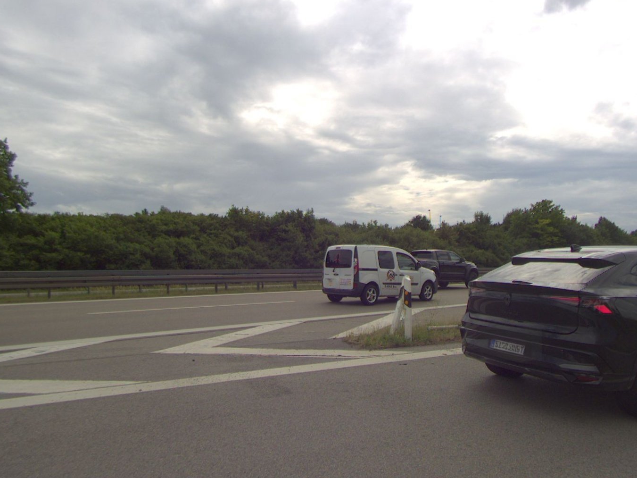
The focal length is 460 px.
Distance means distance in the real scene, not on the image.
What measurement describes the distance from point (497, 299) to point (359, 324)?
563 cm

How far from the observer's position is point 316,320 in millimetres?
9967

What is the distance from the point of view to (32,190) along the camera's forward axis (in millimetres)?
33993

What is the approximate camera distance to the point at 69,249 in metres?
33.1

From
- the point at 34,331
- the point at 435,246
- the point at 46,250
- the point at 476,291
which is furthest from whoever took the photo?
the point at 435,246

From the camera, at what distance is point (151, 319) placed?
9.50 m

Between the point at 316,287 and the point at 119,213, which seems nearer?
the point at 316,287

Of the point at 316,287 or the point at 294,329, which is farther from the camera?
the point at 316,287

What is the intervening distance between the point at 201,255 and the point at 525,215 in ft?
199

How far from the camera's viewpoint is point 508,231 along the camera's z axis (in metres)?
78.4

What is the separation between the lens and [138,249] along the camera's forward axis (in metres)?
34.6

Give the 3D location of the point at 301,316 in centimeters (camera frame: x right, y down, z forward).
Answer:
(-39, 167, 1028)

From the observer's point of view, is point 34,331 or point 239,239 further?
point 239,239

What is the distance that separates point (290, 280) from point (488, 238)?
61.1 m

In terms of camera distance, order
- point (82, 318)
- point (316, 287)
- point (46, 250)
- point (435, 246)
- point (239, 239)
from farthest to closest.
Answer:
point (435, 246) > point (239, 239) > point (46, 250) > point (316, 287) > point (82, 318)

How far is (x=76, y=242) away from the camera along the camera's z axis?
3285cm

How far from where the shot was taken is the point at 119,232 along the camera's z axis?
34.7 meters

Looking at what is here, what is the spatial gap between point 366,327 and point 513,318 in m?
5.13

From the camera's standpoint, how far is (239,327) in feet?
28.6

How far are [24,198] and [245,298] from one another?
2710 cm

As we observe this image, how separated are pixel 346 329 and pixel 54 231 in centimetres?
3016

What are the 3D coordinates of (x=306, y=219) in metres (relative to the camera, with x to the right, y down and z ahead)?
(-1.30, -2.00, 49.08)

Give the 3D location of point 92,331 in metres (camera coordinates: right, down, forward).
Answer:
(-3.95, 1.54, 8.06)
